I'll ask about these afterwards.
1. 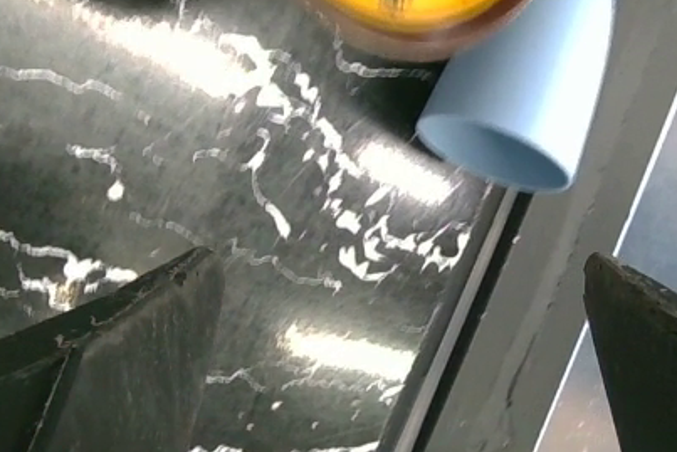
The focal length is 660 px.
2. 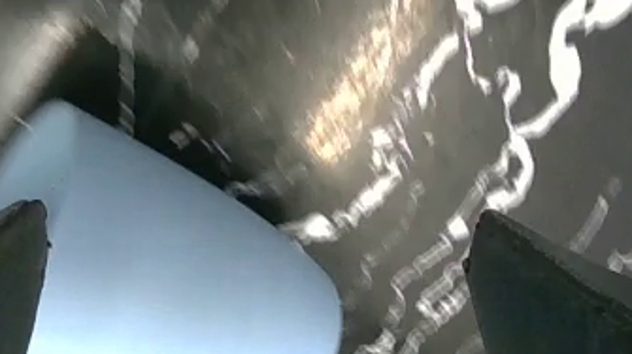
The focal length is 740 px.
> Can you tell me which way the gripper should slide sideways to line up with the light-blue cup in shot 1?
right
